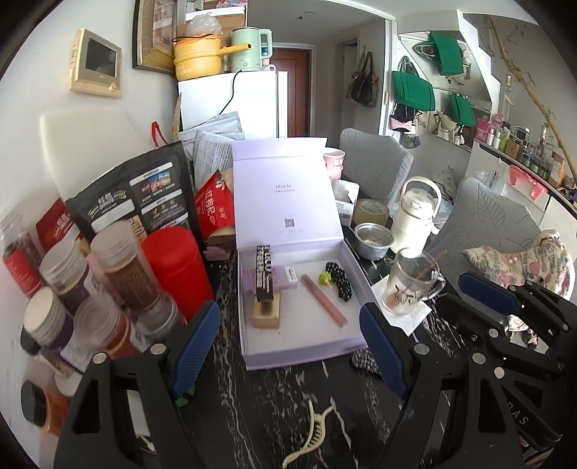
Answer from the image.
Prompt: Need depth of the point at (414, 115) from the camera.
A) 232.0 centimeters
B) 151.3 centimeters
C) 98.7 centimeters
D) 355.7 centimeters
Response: B)

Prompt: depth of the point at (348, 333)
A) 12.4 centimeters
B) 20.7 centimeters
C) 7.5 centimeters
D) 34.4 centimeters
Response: D)

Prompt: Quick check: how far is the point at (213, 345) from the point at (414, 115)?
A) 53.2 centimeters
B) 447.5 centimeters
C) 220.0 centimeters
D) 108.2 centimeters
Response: C)

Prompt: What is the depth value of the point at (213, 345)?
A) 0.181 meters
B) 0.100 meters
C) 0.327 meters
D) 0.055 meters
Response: C)

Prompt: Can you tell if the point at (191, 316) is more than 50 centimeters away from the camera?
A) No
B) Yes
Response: A)

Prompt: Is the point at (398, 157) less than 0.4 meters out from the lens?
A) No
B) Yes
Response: A)

